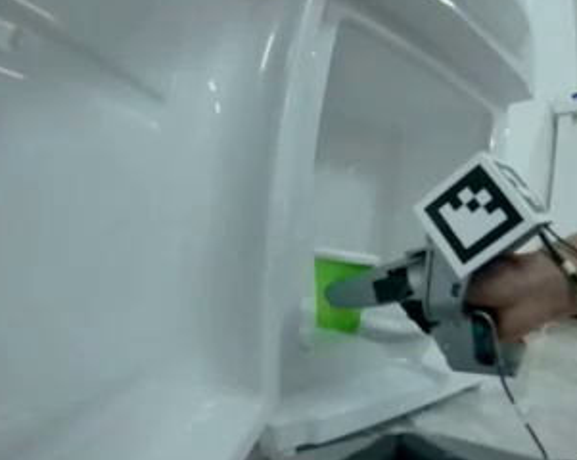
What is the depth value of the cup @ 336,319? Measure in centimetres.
27.4 centimetres
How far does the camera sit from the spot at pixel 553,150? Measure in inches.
29.9 inches
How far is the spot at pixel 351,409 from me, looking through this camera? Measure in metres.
0.184 metres
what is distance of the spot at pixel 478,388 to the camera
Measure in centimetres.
26.8 centimetres
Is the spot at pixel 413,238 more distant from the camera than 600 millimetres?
No
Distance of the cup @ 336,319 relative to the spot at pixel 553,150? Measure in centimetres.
107.6 centimetres
